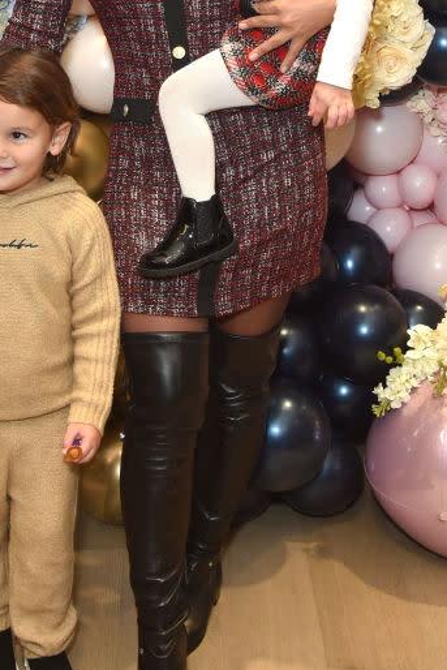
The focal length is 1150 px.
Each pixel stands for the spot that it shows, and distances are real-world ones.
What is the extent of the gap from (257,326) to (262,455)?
1.49ft

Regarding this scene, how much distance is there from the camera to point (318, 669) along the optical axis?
2315 millimetres

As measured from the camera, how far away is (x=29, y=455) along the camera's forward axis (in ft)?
6.73

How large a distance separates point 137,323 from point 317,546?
0.93 metres

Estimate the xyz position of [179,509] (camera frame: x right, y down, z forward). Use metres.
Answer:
(-0.08, 0.30, 2.05)

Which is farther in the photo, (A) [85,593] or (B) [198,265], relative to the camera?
(A) [85,593]

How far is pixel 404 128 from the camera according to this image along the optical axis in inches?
108

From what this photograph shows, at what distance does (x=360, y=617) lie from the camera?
8.06ft

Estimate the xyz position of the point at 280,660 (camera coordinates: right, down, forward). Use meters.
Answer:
(0.11, 0.63, 2.34)

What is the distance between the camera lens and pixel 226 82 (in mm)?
1832

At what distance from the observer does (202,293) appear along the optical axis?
1.96 m

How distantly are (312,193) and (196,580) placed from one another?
2.72 feet

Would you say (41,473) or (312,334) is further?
(312,334)

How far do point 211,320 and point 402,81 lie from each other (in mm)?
681

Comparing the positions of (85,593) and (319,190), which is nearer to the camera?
(319,190)

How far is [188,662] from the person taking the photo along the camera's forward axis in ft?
7.63

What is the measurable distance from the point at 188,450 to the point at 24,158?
58 centimetres

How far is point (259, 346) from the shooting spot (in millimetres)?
2162

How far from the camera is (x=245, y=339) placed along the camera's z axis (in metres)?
2.13

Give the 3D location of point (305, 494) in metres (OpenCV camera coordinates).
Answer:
(0.19, 0.36, 2.68)

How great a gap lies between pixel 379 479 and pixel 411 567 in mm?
209
